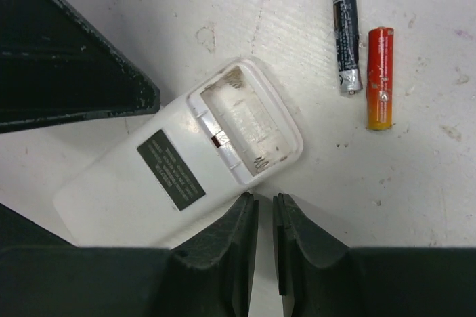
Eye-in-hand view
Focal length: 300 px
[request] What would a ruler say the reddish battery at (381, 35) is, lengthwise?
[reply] Roughly 42 mm.
